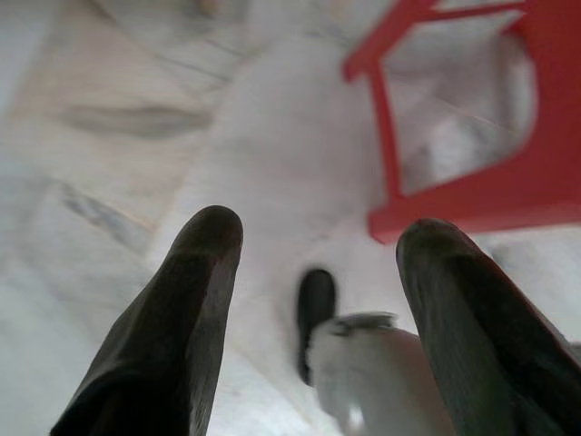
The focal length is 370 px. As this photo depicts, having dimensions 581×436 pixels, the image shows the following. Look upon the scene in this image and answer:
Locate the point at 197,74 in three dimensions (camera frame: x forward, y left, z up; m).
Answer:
(0.663, 0.173, 0.255)

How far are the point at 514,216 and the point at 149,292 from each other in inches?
12.61

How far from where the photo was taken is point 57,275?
0.640 m

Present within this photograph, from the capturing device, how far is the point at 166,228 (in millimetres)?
648

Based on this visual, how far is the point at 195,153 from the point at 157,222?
0.139 meters

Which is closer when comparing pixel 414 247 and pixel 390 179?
pixel 414 247

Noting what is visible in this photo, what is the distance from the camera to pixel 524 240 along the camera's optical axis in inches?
26.70

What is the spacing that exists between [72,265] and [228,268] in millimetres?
671

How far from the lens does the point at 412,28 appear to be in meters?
0.446

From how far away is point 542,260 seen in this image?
68.1cm

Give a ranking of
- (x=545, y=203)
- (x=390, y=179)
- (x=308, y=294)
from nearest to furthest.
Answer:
(x=545, y=203)
(x=390, y=179)
(x=308, y=294)

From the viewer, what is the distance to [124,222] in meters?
0.646

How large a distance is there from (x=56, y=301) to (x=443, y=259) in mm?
728

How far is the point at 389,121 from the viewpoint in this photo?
21.61 inches

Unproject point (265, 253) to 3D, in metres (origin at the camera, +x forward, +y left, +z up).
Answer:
(0.652, 0.049, -0.065)

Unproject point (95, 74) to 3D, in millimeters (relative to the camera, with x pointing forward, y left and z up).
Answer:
(717, 386, 277)

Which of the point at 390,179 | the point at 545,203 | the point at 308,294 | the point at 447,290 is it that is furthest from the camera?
the point at 308,294

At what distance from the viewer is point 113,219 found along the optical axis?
25.41 inches

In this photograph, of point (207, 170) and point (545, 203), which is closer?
point (545, 203)

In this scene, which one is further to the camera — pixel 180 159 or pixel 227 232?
pixel 180 159

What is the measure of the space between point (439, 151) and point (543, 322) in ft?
2.192

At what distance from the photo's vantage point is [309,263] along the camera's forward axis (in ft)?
2.151
